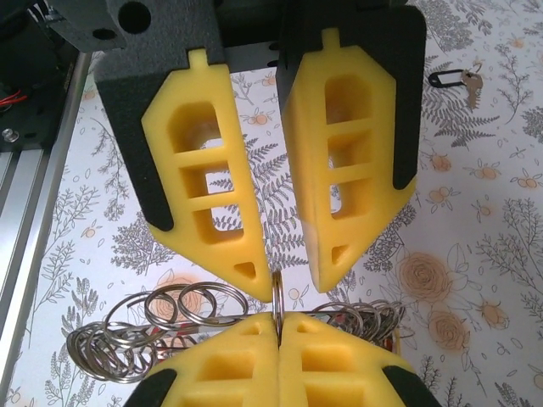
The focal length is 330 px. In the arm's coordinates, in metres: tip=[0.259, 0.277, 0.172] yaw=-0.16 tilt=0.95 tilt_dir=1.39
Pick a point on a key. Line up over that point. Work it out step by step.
Key: pixel (472, 80)
Where the gripper would land: (271, 365)
Gap right in the picture ≈ 0.229 m
Gap up in the picture ≈ 0.283 m
Picture right, in the arm's axes = (cos(yaw), sin(yaw)) = (cos(-0.16), sin(-0.16)) = (0.987, -0.159)
Picture up, in the arm's axes = (-sin(yaw), cos(yaw)) = (0.159, 0.987)
Move = gap right × picture right + gap up × picture up = 0.229 × (0.987, -0.159) + 0.283 × (0.159, 0.987) = (0.271, 0.243) m
New position = tip + move = (0.259, 0.277) + (0.271, 0.243) = (0.530, 0.520) m
Distance to move = √(0.271² + 0.243²) = 0.364 m
Lined up already (within 0.02 m)? 0.364 ≥ 0.02, so no
